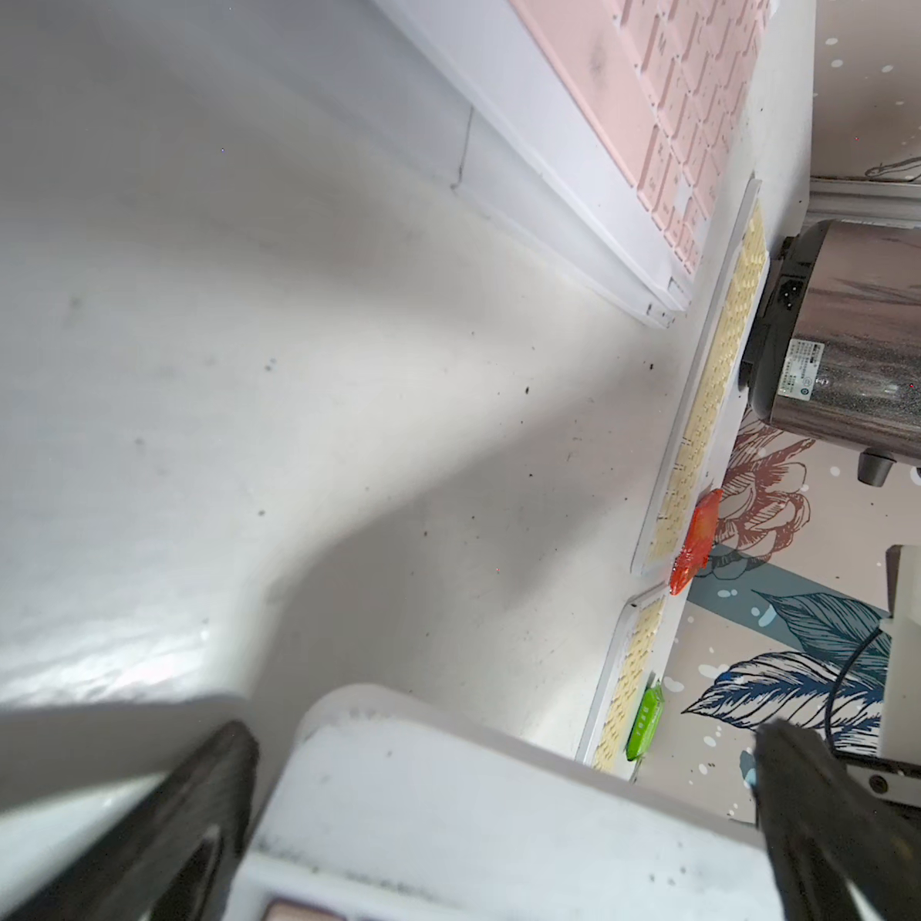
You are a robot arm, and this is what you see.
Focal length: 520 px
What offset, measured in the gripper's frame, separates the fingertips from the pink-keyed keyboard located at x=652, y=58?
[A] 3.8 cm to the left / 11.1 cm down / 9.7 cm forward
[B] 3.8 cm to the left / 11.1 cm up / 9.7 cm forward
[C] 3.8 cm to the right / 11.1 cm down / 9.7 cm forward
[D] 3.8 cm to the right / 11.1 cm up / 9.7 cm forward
[D]
